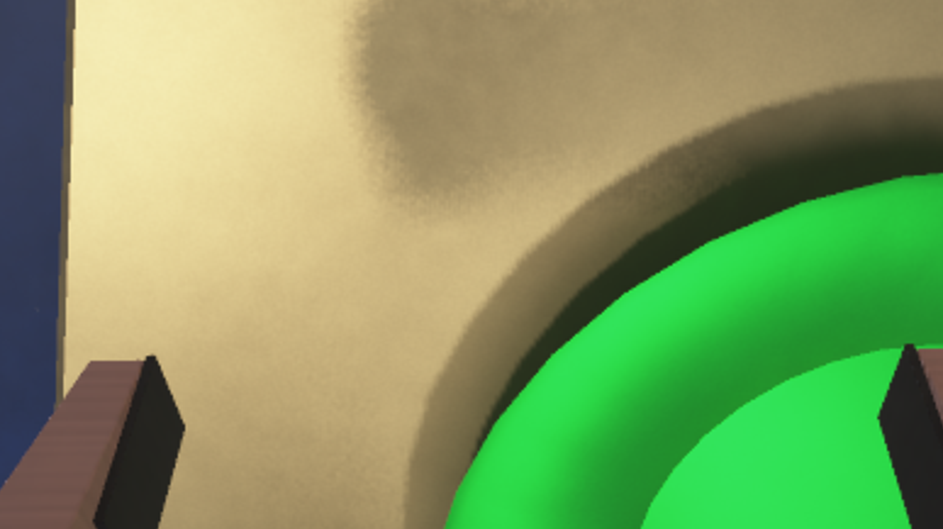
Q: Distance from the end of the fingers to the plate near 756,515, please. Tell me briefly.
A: Around 118 mm to the plate.
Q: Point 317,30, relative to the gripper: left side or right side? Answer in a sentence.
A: That's left.
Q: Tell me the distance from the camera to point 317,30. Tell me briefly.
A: About 168 mm from the camera.
